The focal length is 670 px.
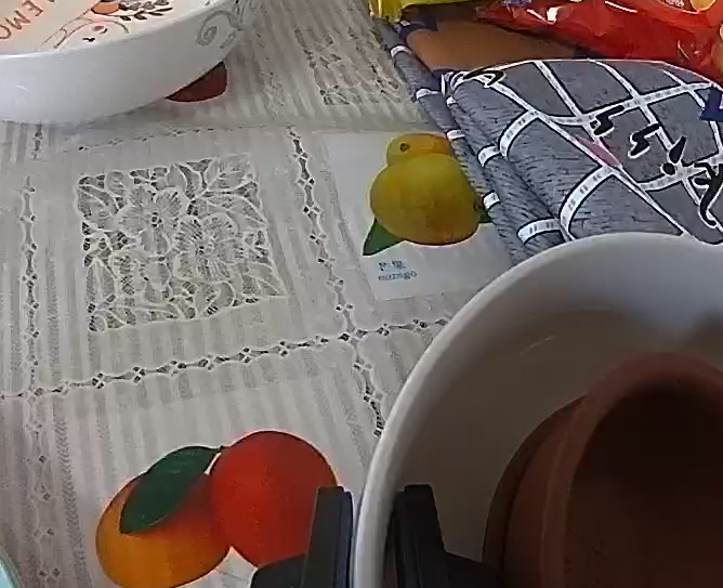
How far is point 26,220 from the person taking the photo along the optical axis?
25.8 centimetres

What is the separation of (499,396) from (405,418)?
3.0 cm

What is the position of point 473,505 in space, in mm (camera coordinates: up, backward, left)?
(-38, -116, -20)

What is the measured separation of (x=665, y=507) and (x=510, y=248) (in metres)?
0.177

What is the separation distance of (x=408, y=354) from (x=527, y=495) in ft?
0.524

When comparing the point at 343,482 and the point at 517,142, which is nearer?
the point at 343,482

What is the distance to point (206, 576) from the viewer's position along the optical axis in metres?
0.194

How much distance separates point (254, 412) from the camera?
0.231m

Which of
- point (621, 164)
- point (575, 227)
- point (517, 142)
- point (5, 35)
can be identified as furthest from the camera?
point (5, 35)

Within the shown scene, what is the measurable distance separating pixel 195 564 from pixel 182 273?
117mm

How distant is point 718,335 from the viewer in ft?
0.415

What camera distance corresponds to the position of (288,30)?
37.3 cm

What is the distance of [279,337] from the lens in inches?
9.84

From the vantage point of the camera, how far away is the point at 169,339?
242mm

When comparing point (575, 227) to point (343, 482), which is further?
point (575, 227)

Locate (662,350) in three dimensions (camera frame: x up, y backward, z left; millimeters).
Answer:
(-11, -130, -63)

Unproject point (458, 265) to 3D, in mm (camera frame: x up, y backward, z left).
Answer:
(12, -284, -42)

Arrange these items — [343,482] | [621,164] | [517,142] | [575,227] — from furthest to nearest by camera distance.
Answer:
1. [621,164]
2. [517,142]
3. [575,227]
4. [343,482]

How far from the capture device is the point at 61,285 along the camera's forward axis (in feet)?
0.815

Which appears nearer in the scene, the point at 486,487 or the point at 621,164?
the point at 486,487

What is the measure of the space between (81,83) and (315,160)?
11.1 cm

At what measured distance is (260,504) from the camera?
21.1cm

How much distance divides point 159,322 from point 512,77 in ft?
0.626
